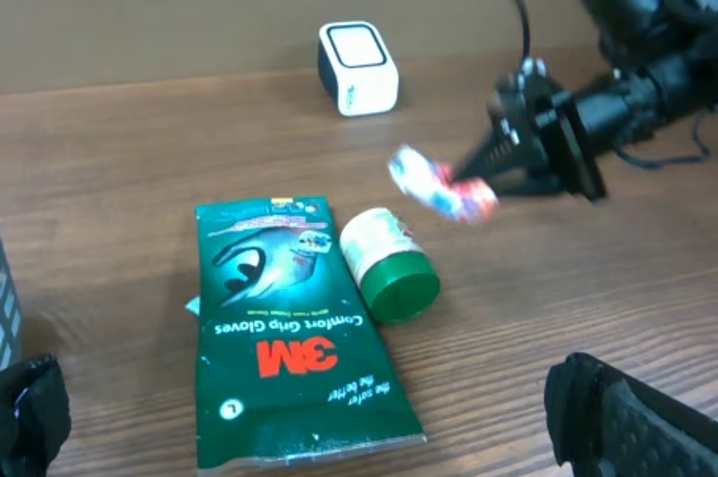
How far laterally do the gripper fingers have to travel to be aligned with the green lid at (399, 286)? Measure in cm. right: 6.9 cm
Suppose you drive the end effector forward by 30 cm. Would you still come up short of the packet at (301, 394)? no
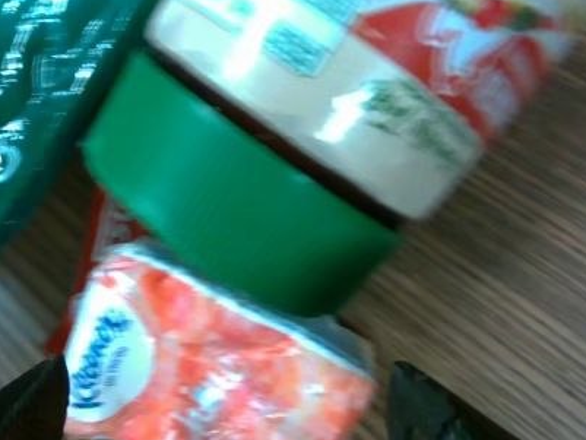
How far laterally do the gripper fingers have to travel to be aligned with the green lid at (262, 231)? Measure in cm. right: 0.6 cm
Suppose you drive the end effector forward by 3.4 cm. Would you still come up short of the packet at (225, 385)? no
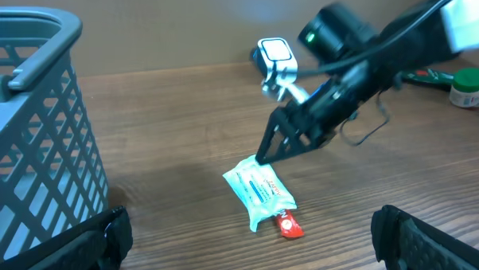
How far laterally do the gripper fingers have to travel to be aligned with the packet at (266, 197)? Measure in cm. right: 1.5 cm
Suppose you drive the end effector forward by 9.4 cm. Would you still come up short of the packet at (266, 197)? yes
